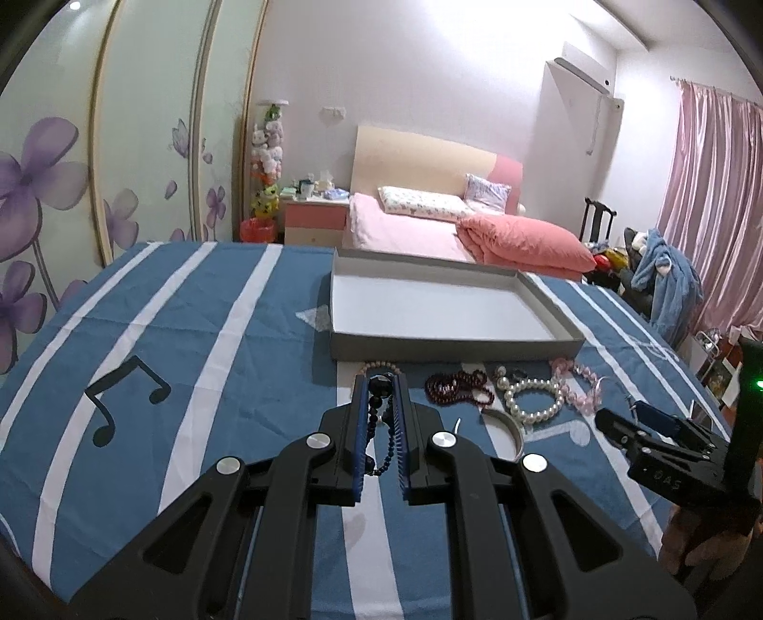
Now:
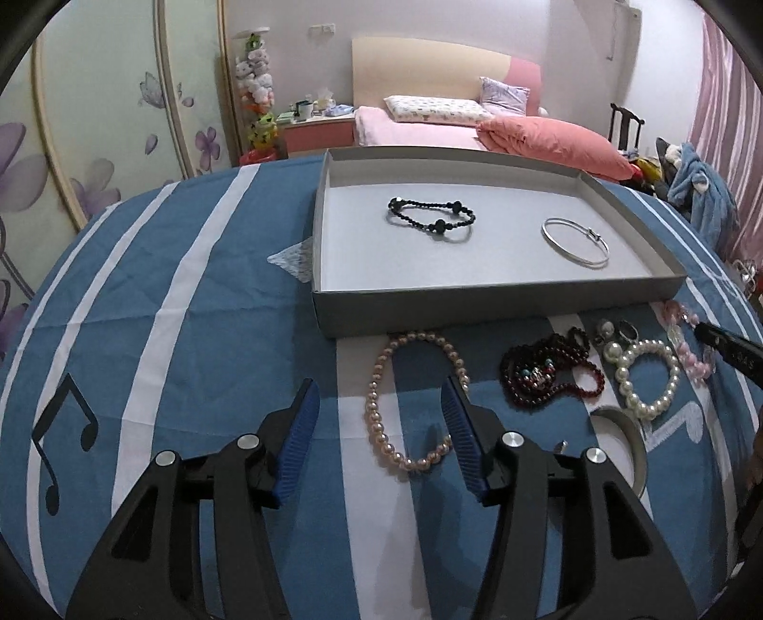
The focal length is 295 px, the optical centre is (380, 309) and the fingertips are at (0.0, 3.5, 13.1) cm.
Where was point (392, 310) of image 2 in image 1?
[374, 347]
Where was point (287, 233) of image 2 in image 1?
[307, 300]
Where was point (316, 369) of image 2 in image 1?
[325, 374]
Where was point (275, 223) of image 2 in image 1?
[298, 292]
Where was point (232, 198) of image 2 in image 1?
[266, 269]
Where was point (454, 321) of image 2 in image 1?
[405, 358]
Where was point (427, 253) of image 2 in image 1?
[397, 319]
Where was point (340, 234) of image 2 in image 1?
[342, 306]
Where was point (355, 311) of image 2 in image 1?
[350, 345]
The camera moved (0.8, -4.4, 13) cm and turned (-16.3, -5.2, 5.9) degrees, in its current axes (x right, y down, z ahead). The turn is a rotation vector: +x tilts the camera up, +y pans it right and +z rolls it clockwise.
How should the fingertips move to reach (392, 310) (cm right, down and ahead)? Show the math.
Match in image 1: (374, 347)
Lens distortion: small
With the camera's turn undone = (374, 347) rotated by (16.3, 5.2, -5.9) degrees = (401, 262)
Disparity in y = 262 - 310 = -48 px
Pixels from centre = 262 - 309 = -47 px
Depth = (focal length · move down - pixels from centre · move ahead) / disparity = (295 · (-4.4) - (-47) · 13) / (-48) = (-1298 - (-611)) / (-48) = -687 / (-48) = 14.3 cm
Right of the camera = (x - centre x) · depth / focal length = (392 - 380) · 14.3 / 295 = 0.6 cm
Down from the camera = (y - centre y) · depth / focal length = (310 - 309) · 14.3 / 295 = 0.0 cm
Offset = (right, down, depth) - fingertips = (0.6, 0.0, 14.3) - (0.0, 3.5, 13.1) = (0.6, -3.5, 1.2) cm
Between the fingers? no
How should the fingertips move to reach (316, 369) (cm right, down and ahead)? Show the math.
Match in image 1: (325, 374)
Lens distortion: small
With the camera's turn undone = (325, 374) rotated by (16.3, 5.2, -5.9) degrees = (356, 293)
Disparity in y = 293 - 369 = -76 px
Pixels from centre = 293 - 309 = -16 px
Depth = (focal length · move down - pixels from centre · move ahead) / disparity = (295 · (-4.4) - (-16) · 13) / (-76) = (-1298 - (-208)) / (-76) = -1090 / (-76) = 14.3 cm
Right of the camera = (x - centre x) · depth / focal length = (316 - 380) · 14.3 / 295 = -3.1 cm
Down from the camera = (y - centre y) · depth / focal length = (369 - 309) · 14.3 / 295 = 2.9 cm
Offset = (right, down, depth) - fingertips = (-3.1, 2.9, 14.3) - (0.0, 3.5, 13.1) = (-3.1, -0.6, 1.2) cm
Between the fingers? maybe
